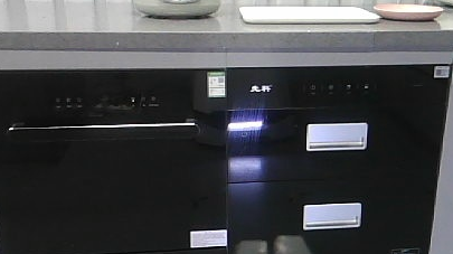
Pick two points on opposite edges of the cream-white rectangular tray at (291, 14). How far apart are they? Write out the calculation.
Real span ≈ 38.5 cm
Edges: (241, 14), (377, 14)
Apparent span = 377 - 241 = 136 px
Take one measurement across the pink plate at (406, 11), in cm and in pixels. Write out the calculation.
Real span ≈ 17.7 cm
Edges: (375, 10), (439, 14)
Apparent span = sqrt((439 - 375)^2 + (14 - 10)^2) = 64 px
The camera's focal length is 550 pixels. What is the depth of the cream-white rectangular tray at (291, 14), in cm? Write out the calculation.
Depth = focal length * real span / apparent span = 550 * 38.5 / 136 = 155.7 cm
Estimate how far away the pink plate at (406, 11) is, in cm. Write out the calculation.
Depth = focal length * real span / apparent span = 550 * 17.7 / 64 = 152.1 cm
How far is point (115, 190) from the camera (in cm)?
143.3
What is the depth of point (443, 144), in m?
1.52
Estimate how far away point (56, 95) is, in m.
1.33
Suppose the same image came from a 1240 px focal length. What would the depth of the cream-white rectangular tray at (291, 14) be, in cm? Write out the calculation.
Depth = focal length * real span / apparent span = 1240 * 38.5 / 136 = 351.0 cm
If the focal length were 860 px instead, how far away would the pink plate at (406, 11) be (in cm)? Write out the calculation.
Depth = focal length * real span / apparent span = 860 * 17.7 / 64 = 237.8 cm
